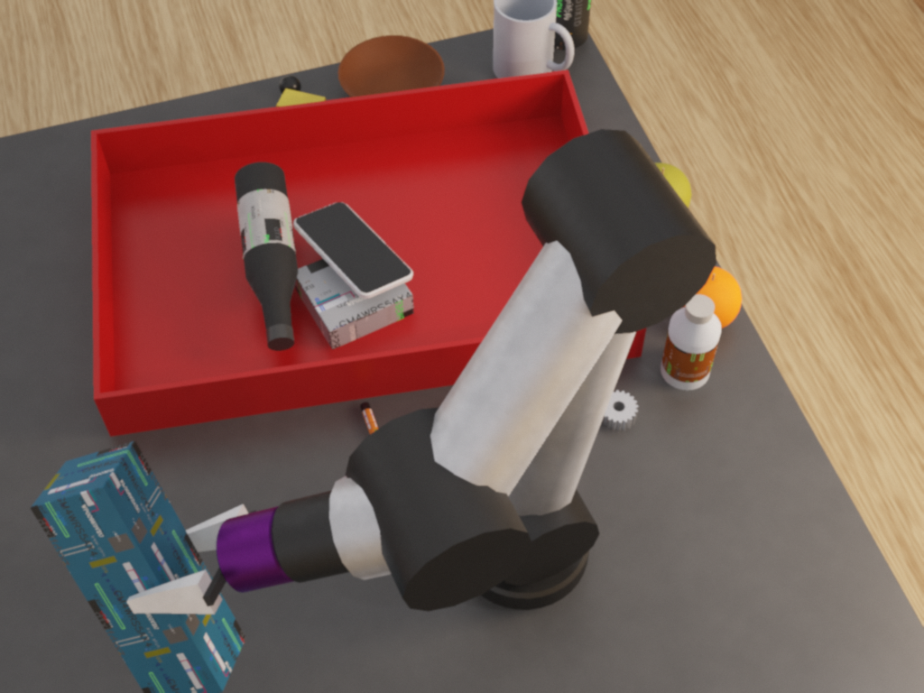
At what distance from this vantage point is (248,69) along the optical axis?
2770 millimetres

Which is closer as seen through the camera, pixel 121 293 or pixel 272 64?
pixel 121 293

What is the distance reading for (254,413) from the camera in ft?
4.64

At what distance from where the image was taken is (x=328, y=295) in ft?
4.80

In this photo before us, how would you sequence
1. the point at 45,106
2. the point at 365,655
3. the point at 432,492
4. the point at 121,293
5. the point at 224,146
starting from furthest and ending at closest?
the point at 45,106 → the point at 224,146 → the point at 121,293 → the point at 365,655 → the point at 432,492

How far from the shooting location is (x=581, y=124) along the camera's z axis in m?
1.57

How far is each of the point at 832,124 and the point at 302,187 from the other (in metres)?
1.46

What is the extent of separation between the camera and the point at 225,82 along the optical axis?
9.009 feet

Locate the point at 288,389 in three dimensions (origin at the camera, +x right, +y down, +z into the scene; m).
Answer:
(-0.189, 0.047, 1.387)

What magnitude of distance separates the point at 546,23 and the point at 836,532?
738 mm

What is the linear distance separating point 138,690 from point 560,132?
2.845 feet

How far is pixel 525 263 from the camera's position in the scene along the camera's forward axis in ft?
5.03

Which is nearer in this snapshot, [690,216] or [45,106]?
[690,216]

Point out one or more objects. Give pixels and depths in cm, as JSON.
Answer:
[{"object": "phone", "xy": [353, 250], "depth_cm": 148.0}, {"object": "box", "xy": [346, 306], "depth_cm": 145.3}]

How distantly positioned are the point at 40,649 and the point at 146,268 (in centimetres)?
48.1

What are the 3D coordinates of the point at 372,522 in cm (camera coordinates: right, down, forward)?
(-6.5, 12.9, 92.9)

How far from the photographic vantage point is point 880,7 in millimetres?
2871

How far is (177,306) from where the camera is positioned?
1500 mm
